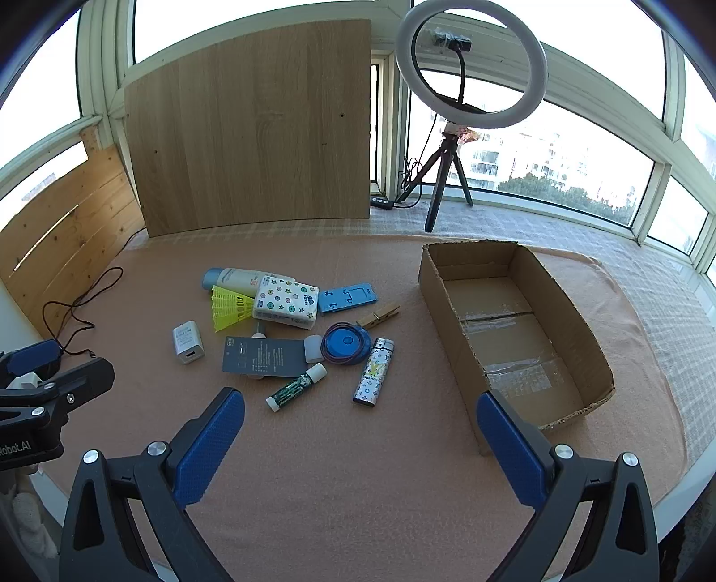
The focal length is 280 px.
<question>Estimate how far from the lens pixel (436, 418) is. A rough figure will do.</question>
<answer>25 centimetres.</answer>
<question>how about pixel (496, 116), is it farther than 70 centimetres from the camera</question>
<answer>No.</answer>
<question>Of pixel (526, 172) and pixel (352, 409), which one is farther from the camera?</question>
<answer>Pixel (526, 172).</answer>
<question>How far into the scene is pixel (365, 94), counting from the camera? A rough figure will do.</question>
<answer>37 centimetres.</answer>
<question>If I drew a straight line from pixel (436, 418) to pixel (352, 409), how long would it be? A rough figure will do.</question>
<answer>8 centimetres.</answer>
<question>In terms of distance from the camera, does pixel (338, 202) exceed pixel (445, 430)?</question>
<answer>Yes.</answer>
<question>Could you work out the distance between pixel (445, 430) and pixel (526, 172)? A rough figure will do.</question>
<answer>66 centimetres.</answer>
